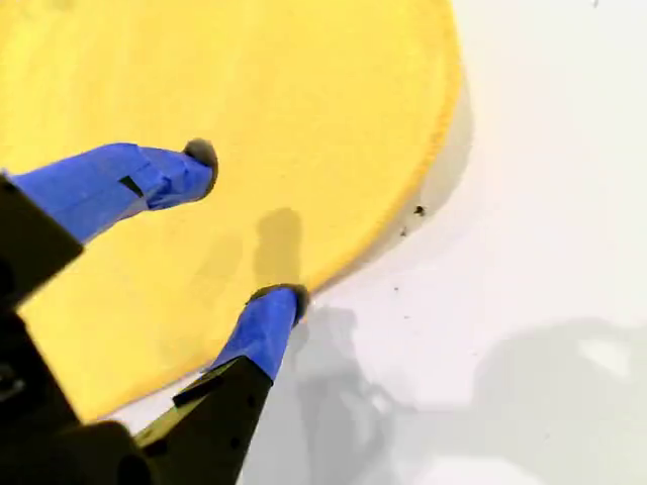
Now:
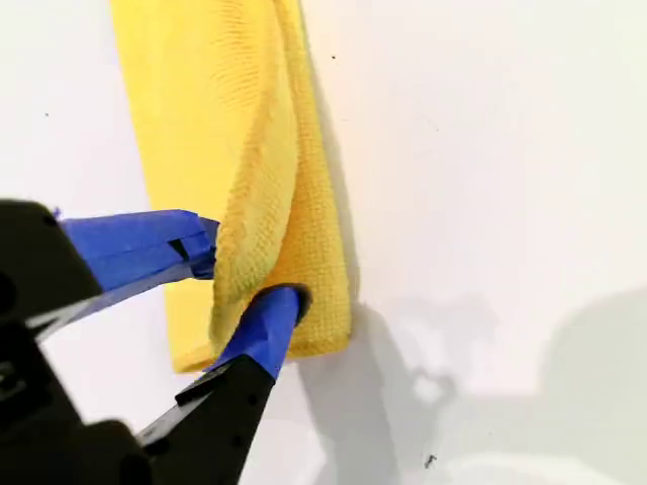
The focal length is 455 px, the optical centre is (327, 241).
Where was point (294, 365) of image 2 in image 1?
hidden
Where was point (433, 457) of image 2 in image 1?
hidden
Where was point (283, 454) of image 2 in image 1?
out of view
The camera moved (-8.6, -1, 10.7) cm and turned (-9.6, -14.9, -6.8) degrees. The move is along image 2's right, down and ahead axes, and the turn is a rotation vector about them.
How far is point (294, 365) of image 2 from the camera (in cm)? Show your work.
Match in image 1: hidden, so can't triangulate
Depth by eye ~ 18.6 cm
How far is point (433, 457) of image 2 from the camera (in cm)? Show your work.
Match in image 1: hidden, so can't triangulate
Depth by eye ~ 15.6 cm
